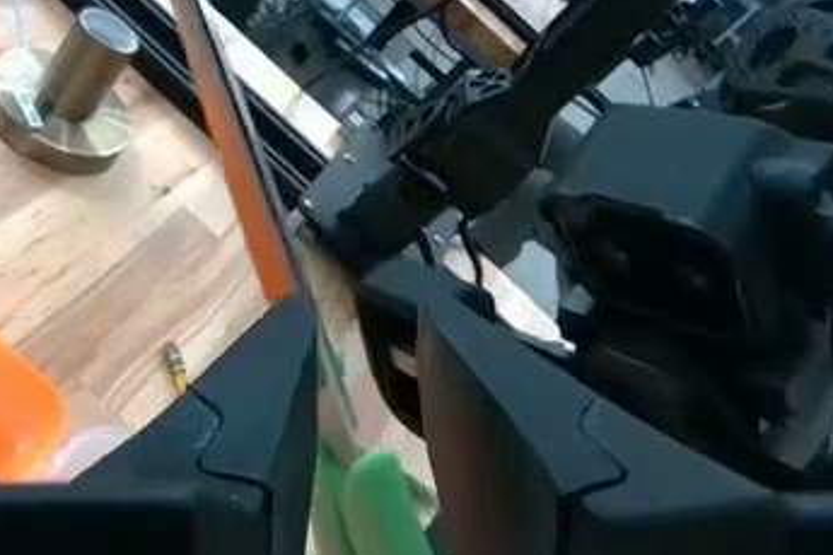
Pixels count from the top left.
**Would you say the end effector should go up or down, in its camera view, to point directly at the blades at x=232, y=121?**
To line up on the blades at x=232, y=121, the camera view shows the gripper should go up.

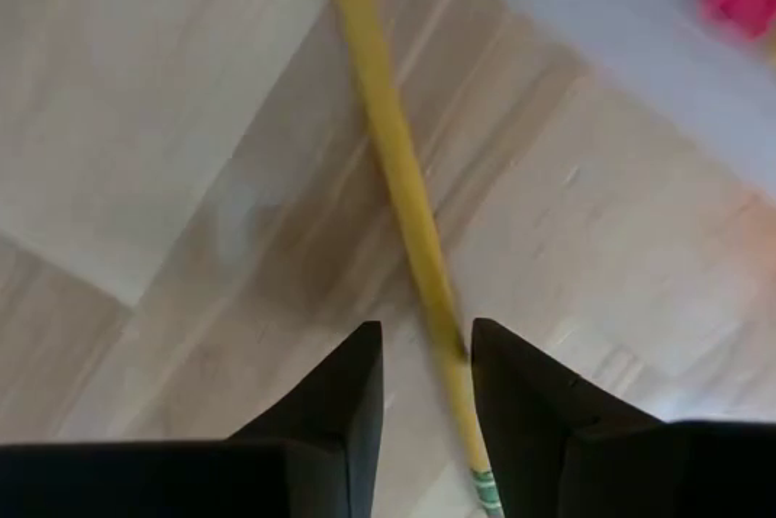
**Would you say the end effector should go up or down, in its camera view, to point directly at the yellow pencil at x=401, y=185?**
To line up on the yellow pencil at x=401, y=185, the camera view shows the gripper should go up.

